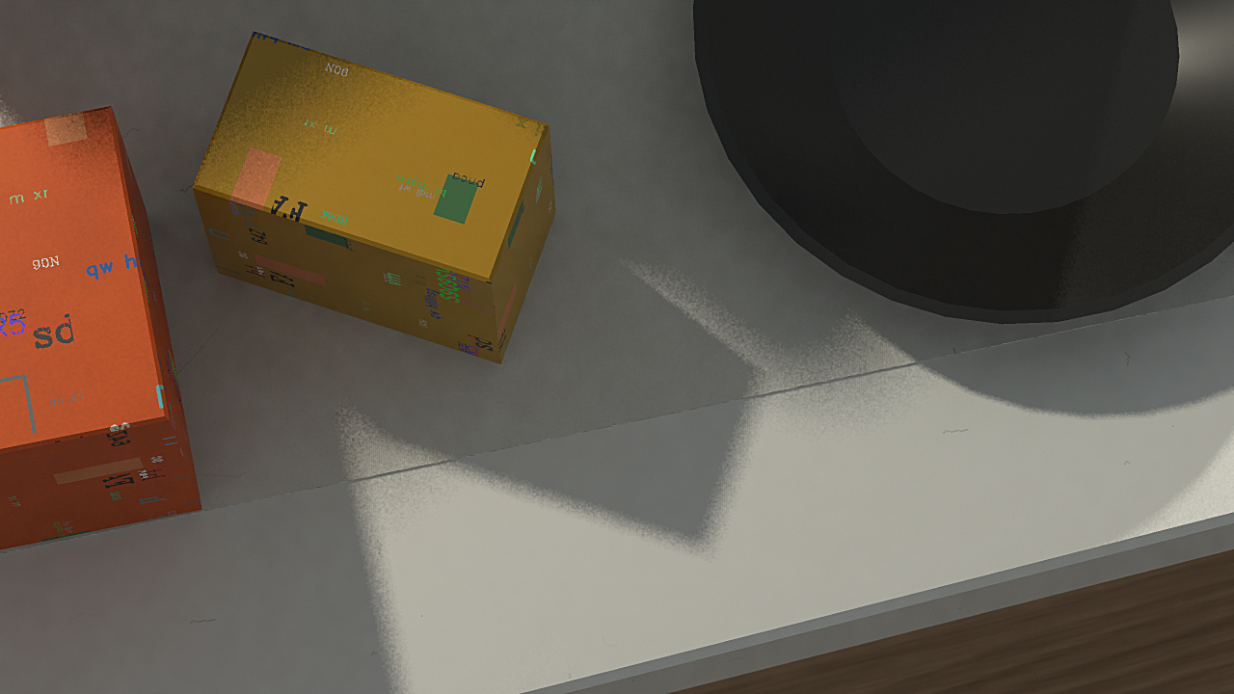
The camera sees the box at (377, 197) at a depth of 991 millimeters.
The depth of the surface at (322, 221) is 989 millimeters.
Seen from the camera, of the surface at (1193, 155) and the surface at (992, 692) the further one is the surface at (992, 692).
The real-world distance between the box at (377, 197) and the surface at (1193, 155) is approximately 186 millimeters.
The distance between the lens and the surface at (742, 23) is 1048 millimeters.
The camera's distance to the surface at (95, 408) comes out to 965 millimeters.
